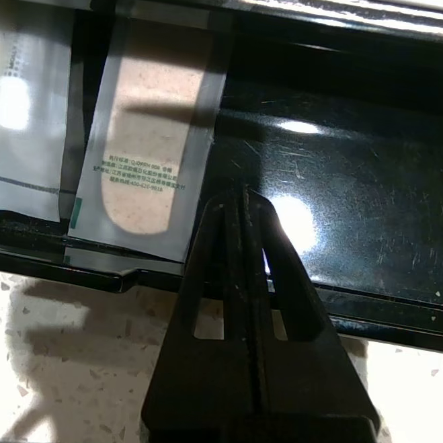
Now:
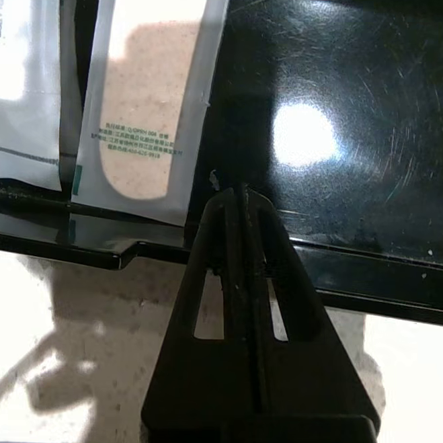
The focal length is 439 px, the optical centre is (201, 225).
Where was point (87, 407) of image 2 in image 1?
out of view
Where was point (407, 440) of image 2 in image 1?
out of view
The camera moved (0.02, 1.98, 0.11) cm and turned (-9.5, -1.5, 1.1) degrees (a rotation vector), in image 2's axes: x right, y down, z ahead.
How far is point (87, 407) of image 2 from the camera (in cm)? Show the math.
Same point in image 1: out of view, so can't triangulate
Depth ≈ 17.2 cm
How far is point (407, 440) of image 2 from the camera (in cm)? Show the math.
Same point in image 1: out of view, so can't triangulate
Depth ≈ 16.6 cm
